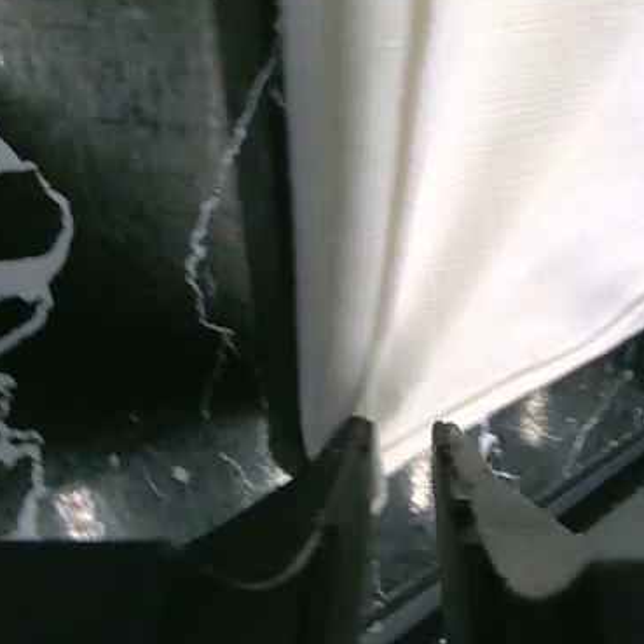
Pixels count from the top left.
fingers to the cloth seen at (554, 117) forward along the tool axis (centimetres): 5.9
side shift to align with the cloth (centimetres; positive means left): -3.4
